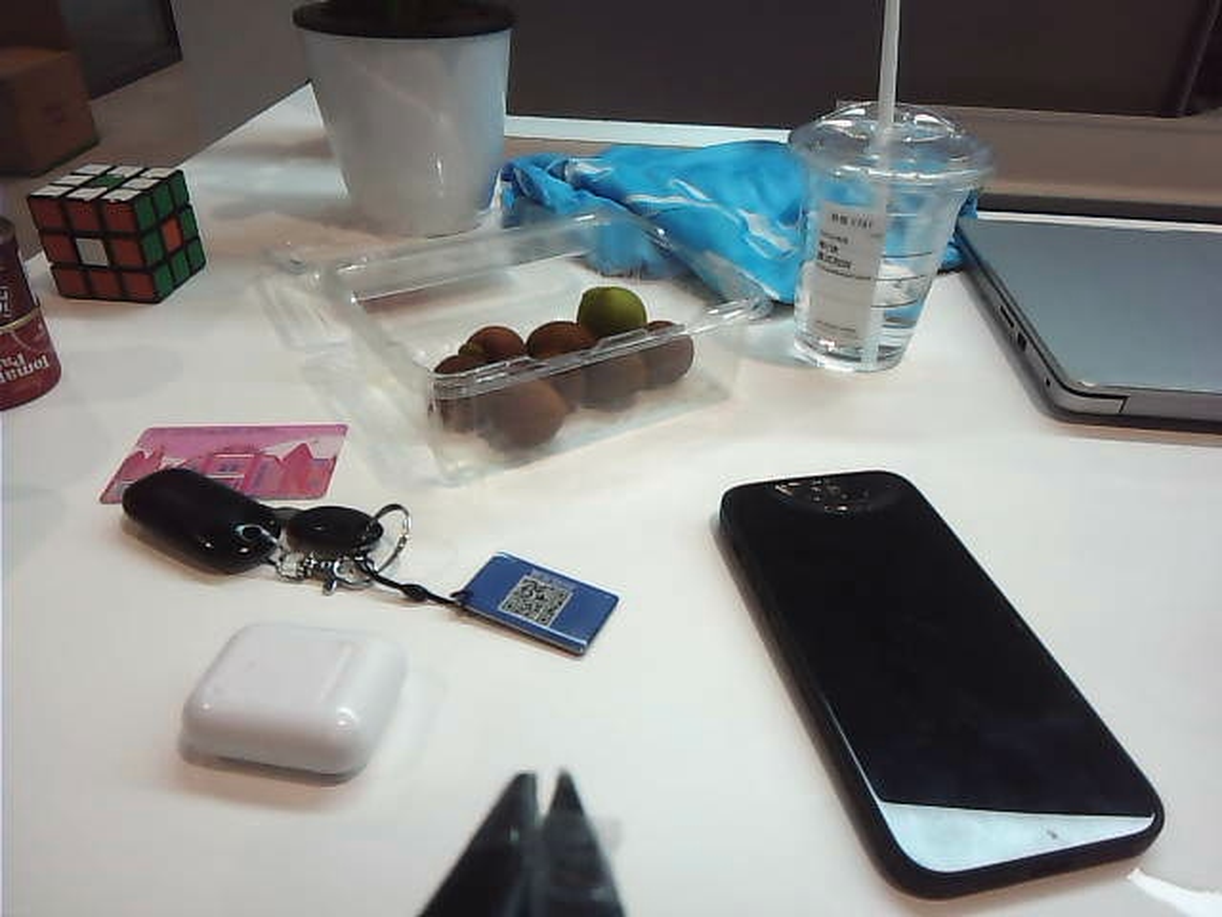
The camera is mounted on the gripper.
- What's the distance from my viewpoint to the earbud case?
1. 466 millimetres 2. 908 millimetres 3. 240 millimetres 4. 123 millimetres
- 3. 240 millimetres
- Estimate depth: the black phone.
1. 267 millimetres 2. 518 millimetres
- 1. 267 millimetres
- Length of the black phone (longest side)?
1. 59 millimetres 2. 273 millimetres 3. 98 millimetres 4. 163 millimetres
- 4. 163 millimetres
